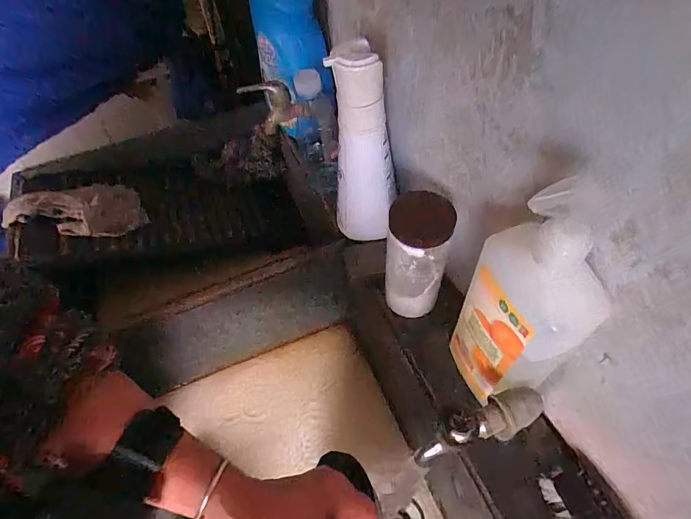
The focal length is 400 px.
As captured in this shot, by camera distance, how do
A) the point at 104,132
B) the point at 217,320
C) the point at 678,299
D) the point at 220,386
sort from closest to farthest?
1. the point at 678,299
2. the point at 217,320
3. the point at 220,386
4. the point at 104,132

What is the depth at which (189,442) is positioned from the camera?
0.305m

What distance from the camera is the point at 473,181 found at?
1.211ft

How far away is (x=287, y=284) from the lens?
1.778 ft

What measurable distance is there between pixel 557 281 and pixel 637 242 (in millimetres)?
49

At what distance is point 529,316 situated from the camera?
0.287 m

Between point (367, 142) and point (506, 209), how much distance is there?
0.175 m

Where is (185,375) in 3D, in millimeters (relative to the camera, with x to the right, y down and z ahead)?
(-244, 177, 605)

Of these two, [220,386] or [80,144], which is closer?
[220,386]

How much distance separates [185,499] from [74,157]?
2.223ft

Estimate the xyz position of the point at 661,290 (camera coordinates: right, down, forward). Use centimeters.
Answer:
(18.8, 1.8, 23.6)

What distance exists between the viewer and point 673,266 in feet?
0.737

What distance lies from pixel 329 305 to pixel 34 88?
56.6 cm

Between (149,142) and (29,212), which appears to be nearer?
(29,212)

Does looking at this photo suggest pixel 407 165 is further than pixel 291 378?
No

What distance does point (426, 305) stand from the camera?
45.3cm

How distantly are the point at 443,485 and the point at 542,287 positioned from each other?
36.6 centimetres

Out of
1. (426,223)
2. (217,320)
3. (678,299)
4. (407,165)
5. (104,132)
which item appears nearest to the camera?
(678,299)

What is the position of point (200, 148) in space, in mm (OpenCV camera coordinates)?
(-268, -206, 733)

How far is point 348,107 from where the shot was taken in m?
0.399

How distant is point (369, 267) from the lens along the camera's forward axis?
52.7 centimetres

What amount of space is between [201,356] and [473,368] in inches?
15.74

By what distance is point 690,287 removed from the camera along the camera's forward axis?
0.221 m
